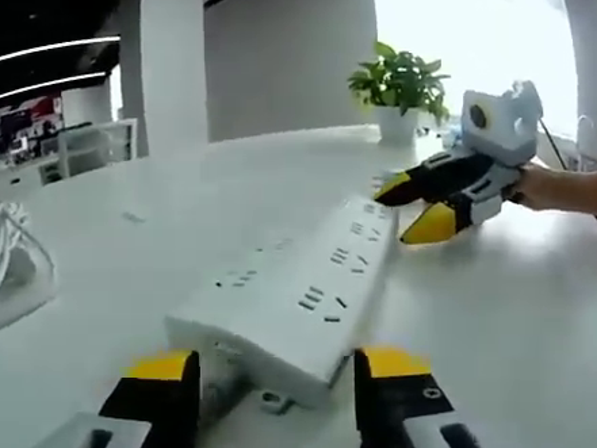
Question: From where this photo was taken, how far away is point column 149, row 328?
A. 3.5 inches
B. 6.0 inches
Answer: B.

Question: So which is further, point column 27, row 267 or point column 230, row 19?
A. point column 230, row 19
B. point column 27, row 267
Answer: A.

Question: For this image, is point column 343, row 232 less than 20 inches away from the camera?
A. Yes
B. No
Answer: A.

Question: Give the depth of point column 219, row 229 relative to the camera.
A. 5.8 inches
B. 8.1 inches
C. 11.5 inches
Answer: C.

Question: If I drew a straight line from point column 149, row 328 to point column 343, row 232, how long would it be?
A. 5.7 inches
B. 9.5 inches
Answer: A.

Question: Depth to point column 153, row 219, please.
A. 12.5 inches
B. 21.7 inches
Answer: A.

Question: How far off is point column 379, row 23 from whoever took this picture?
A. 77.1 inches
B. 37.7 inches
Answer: A.

